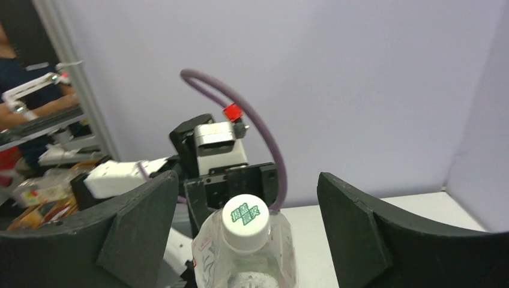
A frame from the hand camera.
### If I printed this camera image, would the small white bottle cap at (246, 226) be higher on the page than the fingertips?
no

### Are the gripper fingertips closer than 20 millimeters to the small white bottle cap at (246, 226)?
no

